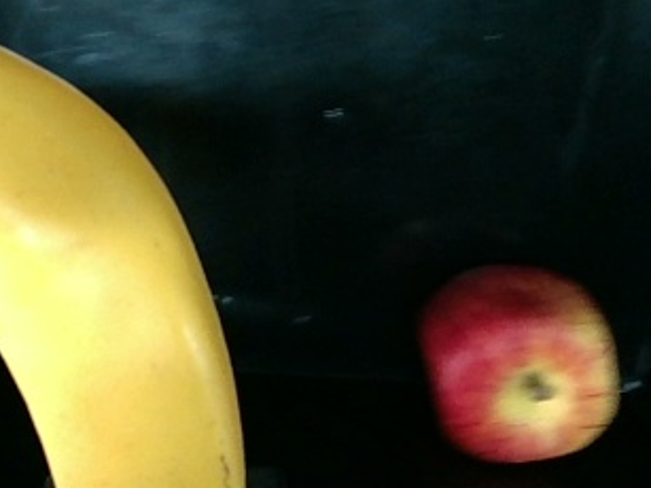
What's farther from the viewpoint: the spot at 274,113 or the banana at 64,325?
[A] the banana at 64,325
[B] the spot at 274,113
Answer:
B
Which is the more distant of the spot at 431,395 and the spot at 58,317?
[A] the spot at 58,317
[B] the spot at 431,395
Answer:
B
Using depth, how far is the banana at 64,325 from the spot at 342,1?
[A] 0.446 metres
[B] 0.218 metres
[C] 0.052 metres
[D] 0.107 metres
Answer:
B
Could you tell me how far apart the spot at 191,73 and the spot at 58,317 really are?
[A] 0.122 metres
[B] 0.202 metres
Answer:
B
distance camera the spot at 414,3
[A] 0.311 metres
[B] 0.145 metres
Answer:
A
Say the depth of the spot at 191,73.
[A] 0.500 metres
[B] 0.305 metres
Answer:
B
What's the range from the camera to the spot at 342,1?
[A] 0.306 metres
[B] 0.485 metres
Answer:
A
